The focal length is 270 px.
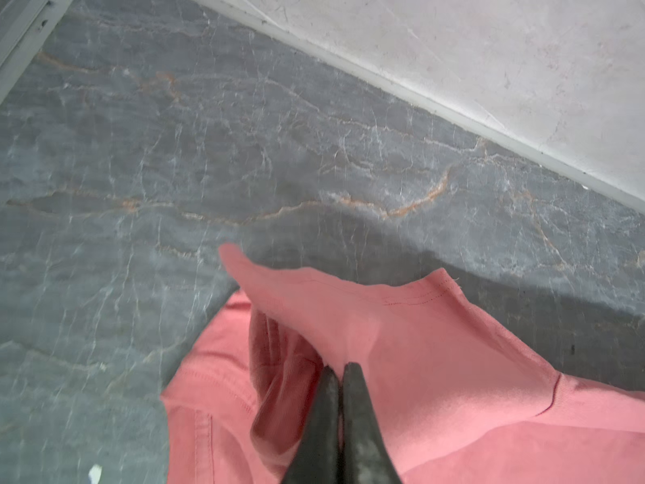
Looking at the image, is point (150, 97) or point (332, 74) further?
point (332, 74)

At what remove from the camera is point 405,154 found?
251 mm

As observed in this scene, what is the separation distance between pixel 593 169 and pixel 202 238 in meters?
0.44

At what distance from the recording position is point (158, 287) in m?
0.20

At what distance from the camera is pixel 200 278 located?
0.675 feet

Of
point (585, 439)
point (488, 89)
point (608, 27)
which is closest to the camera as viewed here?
point (608, 27)

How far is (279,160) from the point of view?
23.0cm

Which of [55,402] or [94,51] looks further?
[94,51]

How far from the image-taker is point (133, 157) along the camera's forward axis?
21.1cm

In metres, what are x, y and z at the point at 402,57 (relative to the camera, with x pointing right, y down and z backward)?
(0.079, -0.170, -0.255)

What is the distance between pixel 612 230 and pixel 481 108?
0.20 metres

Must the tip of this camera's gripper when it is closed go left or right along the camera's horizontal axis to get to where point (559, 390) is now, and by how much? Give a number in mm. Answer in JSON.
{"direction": "right", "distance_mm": 169}

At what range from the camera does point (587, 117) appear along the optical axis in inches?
9.75

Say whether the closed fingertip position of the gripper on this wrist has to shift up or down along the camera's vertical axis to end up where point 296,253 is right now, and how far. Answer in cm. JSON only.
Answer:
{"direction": "up", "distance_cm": 3.9}

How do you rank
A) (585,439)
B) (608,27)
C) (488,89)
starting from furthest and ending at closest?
1. (488,89)
2. (585,439)
3. (608,27)

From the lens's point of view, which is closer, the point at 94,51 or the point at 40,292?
the point at 40,292

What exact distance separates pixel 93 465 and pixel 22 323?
0.303 feet

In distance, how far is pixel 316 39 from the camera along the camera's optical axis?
10.11 inches

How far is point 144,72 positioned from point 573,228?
43.3cm

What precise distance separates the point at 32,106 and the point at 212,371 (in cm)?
21.8

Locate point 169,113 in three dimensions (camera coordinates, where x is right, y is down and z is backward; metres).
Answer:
(-0.120, -0.095, -0.221)

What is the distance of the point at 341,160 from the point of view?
239mm

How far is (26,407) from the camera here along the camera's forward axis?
0.18 metres

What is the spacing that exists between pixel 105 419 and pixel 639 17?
439mm

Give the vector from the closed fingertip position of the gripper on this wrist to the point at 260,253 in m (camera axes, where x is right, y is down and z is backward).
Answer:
(-0.054, -0.039, -0.119)

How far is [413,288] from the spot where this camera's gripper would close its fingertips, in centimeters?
15.0

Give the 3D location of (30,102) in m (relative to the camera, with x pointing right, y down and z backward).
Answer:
(-0.208, -0.093, -0.206)
